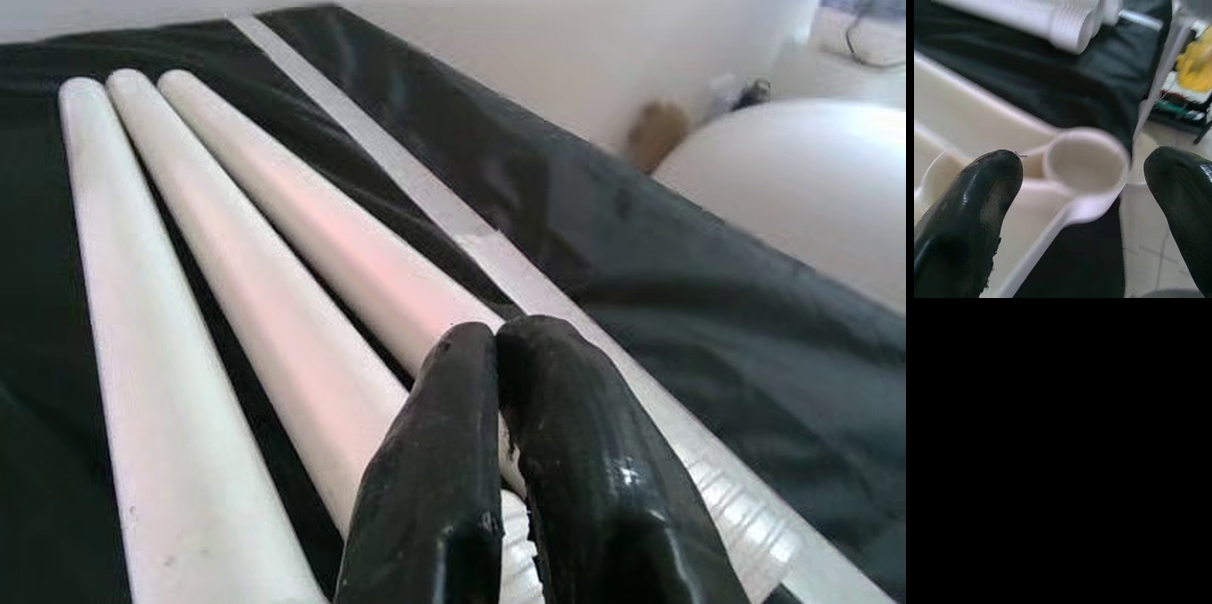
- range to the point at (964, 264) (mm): 60
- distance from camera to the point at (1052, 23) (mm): 269
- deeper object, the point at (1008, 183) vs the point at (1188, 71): point at (1188, 71)
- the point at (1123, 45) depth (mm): 336
